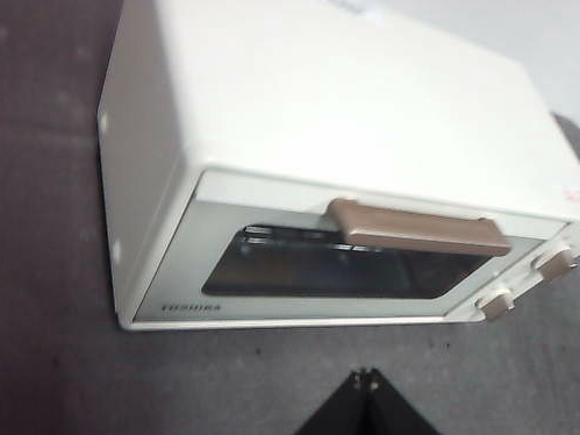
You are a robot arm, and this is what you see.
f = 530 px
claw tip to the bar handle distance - 20 cm
